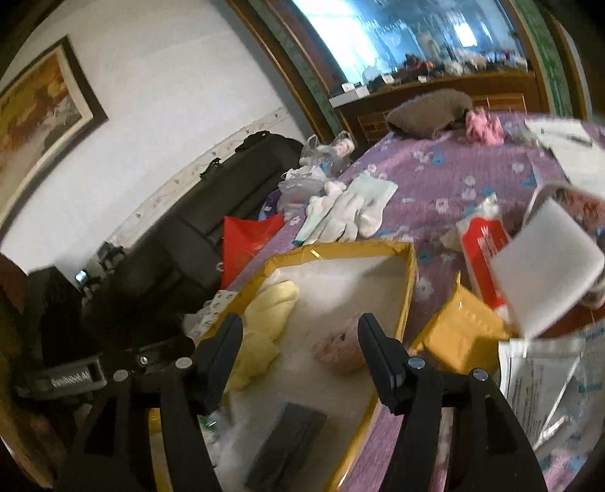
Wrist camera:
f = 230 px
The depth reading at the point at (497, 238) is 13.4 centimeters.
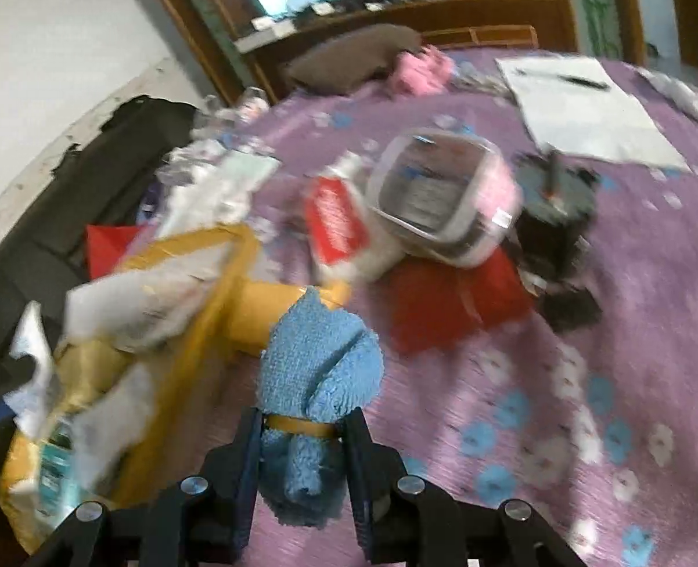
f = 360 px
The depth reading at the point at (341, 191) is 26.5 centimeters.
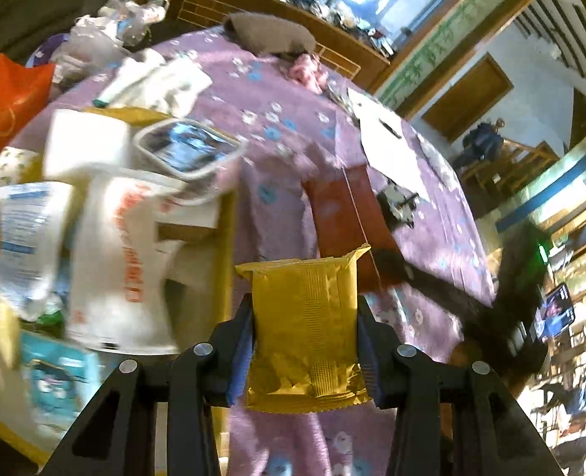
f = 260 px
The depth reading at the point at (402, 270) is 19.7 centimeters.
